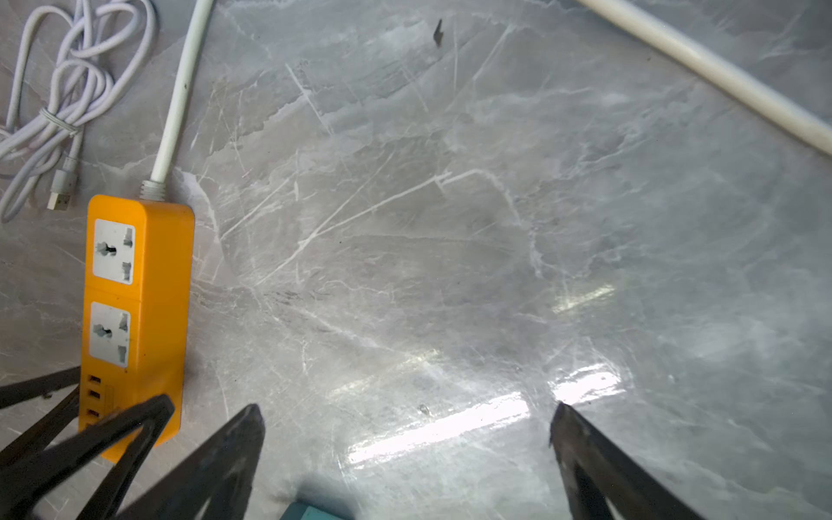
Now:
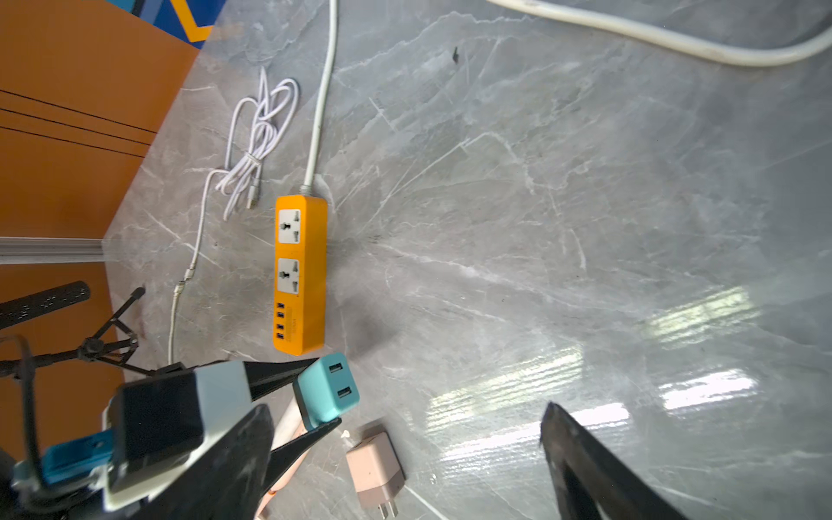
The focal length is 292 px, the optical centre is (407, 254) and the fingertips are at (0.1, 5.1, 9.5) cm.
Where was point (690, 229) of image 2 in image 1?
[742, 365]
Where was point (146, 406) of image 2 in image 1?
out of view
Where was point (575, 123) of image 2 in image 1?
[610, 186]
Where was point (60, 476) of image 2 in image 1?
out of view
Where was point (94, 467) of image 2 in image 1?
out of view
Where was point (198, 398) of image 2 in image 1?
out of view
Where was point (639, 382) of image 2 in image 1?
out of view
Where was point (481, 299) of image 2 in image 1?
[449, 413]
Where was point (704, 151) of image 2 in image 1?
[775, 266]
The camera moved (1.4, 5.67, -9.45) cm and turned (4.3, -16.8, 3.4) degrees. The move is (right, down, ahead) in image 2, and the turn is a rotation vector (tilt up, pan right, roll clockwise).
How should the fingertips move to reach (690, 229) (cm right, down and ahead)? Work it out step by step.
Match in image 1: (742, 365)
Lens distortion: small
Corrected for the turn = (742, 365) rotated by (-4.3, 16.8, -3.4) degrees = (1097, 433)
Parallax in x = 1097 - 690 = 407 px
Pixels from centre = 1097 - 407 = 690 px
Depth = (focal length * move right - pixels from centre * move ahead) / parallax = (292 * 1.4 - 690 * (-9.45)) / 407 = (408.8 - (-6520.5)) / 407 = 6929.3 / 407 = 17.0 cm
Right of the camera ≈ 16.6 cm
Down from the camera ≈ -1.3 cm
From the fingertips = (right, down, depth) - fingertips = (16.6, -1.3, 17.0) - (0.1, 5.1, 9.5) = (16.5, -6.4, 7.5) cm
Would the fingertips close on that exact spot? no
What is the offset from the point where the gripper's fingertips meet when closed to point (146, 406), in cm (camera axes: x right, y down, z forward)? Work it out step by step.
Match in image 1: out of view, so can't triangulate
Depth by eye ≈ 12.4 cm
Right of the camera ≈ -11.1 cm
Down from the camera ≈ 6.1 cm
From the fingertips = (right, down, depth) - fingertips = (-11.1, 6.1, 12.4) - (0.1, 5.1, 9.5) = (-11.2, 1.0, 2.9) cm
Would the fingertips close on that exact spot? no
